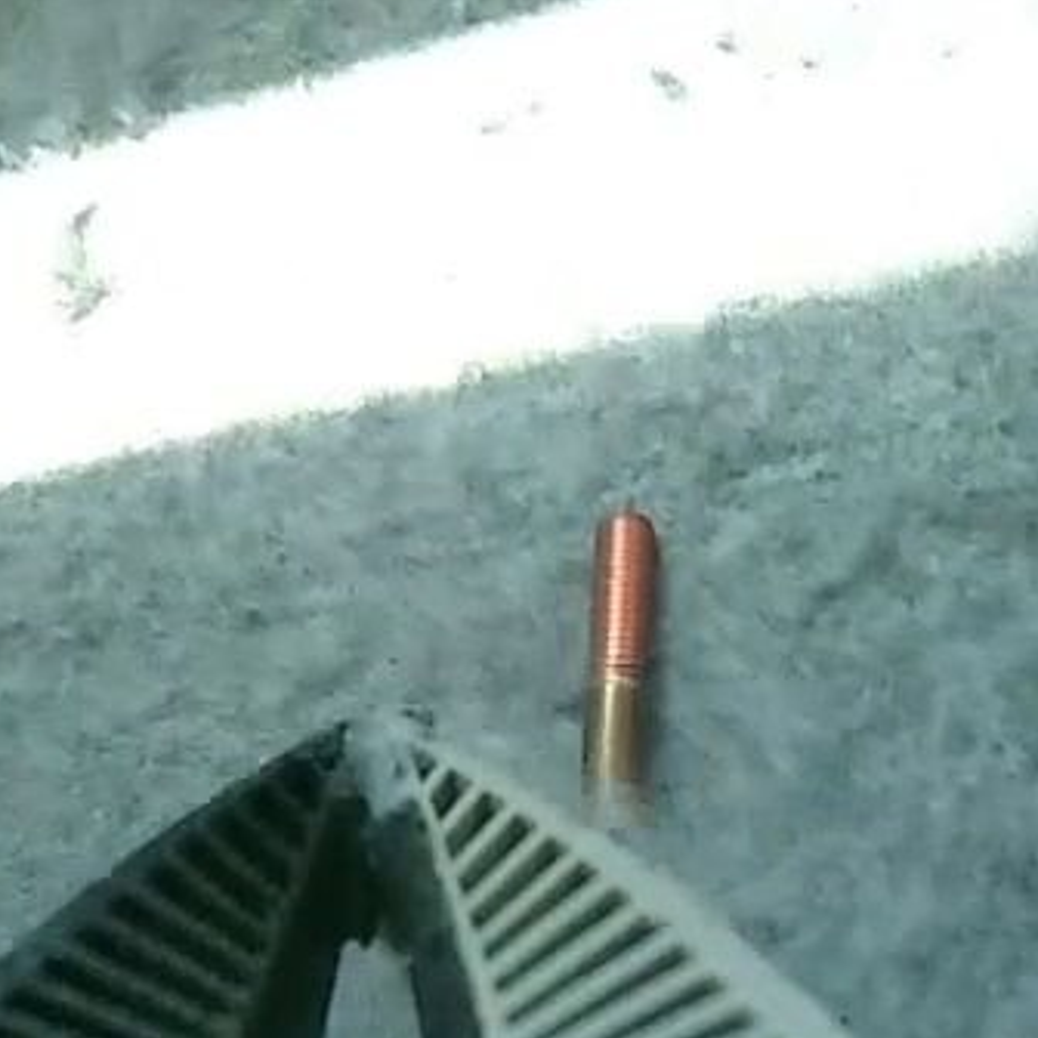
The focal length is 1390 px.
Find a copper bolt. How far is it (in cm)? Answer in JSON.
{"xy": [625, 539], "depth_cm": 22.7}
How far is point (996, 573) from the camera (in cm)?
22.0
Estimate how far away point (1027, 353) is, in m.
0.23
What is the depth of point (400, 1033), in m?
0.22
